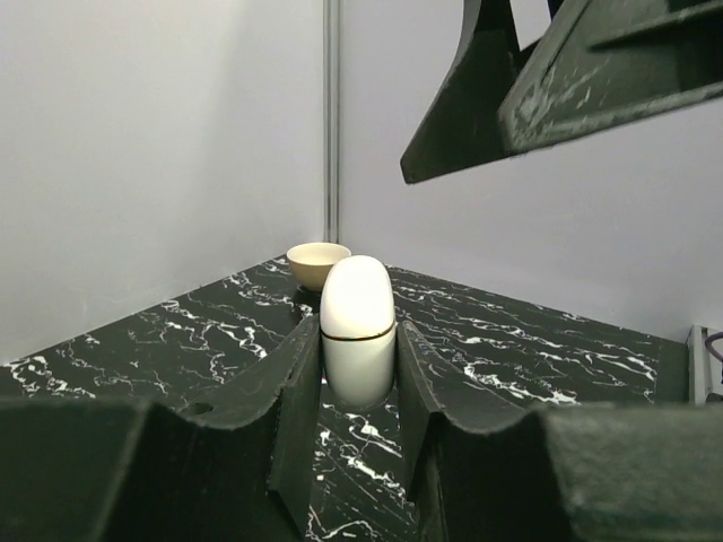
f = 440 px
<question>What's the depth to the point at [252, 52] in inches?</question>
<answer>About 29.8 inches</answer>
<question>The point at [301, 293] is how far from the camera in inches?</question>
<answer>About 31.0 inches</answer>
<question>How far does the camera sit from the point at [277, 140] in inches?</question>
<answer>About 33.9 inches</answer>
<question>Which is nearer to us in this shot, the point at [226, 41] or the point at [559, 89]?</question>
<answer>The point at [559, 89]</answer>
<question>Estimate depth: the point at [615, 192]. (in inches)</question>
<answer>About 27.8 inches</answer>
<question>what depth is the point at [410, 510] at
(in inches)</question>
<answer>About 3.6 inches</answer>
<question>Between the point at [252, 52] and the point at [277, 140], what's the distance in inches?</question>
<answer>About 6.4 inches</answer>
